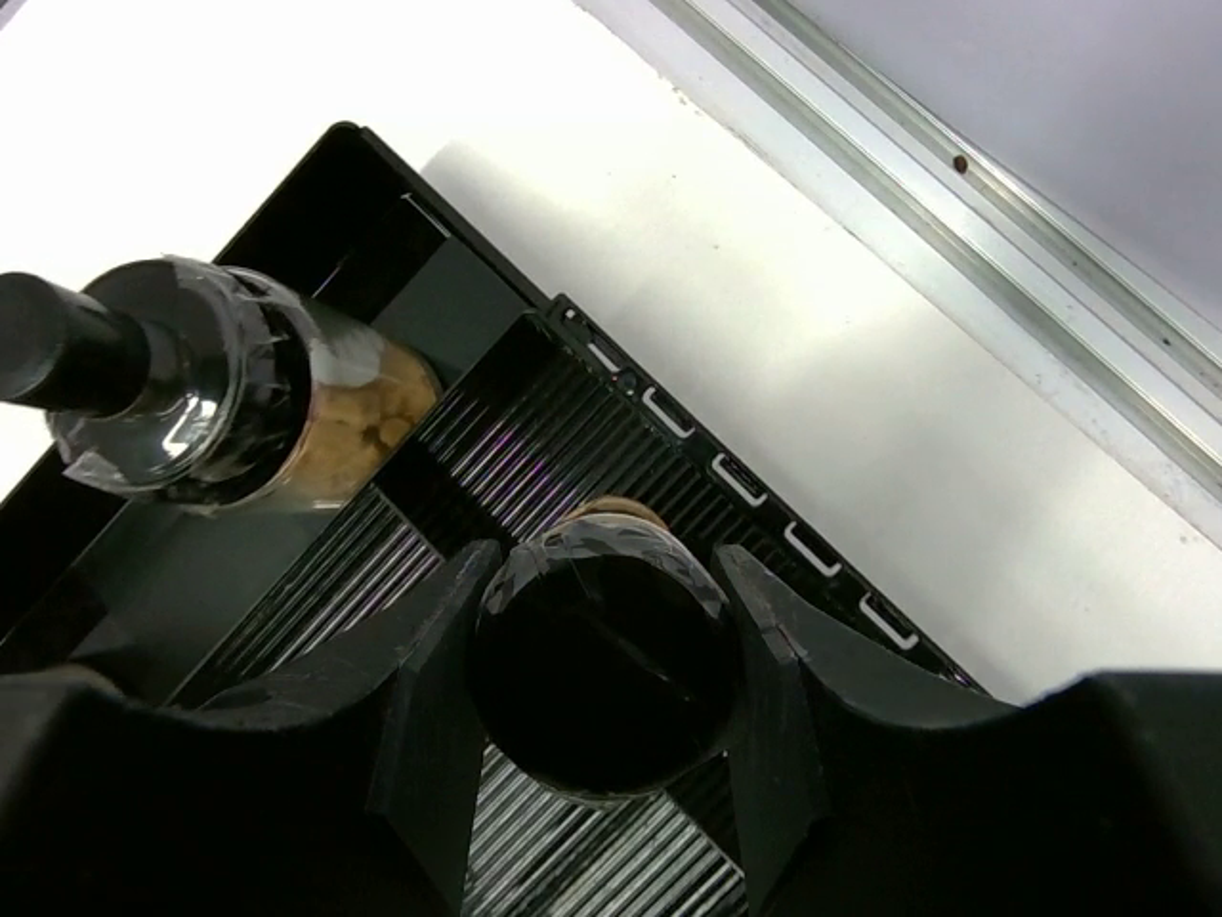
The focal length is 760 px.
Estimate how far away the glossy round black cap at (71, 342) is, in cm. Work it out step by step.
True size ≈ 2.3 cm
Edge pixels: (63, 410), (78, 293)
Apparent size = √((78 - 63)² + (410 - 293)²) = 118 px
Distance from the camera = focal length × true size / apparent size = 760 × 2.3 / 118 = 14.8 cm
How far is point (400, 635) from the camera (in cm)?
9.6
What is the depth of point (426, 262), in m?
0.275
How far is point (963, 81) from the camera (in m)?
0.262
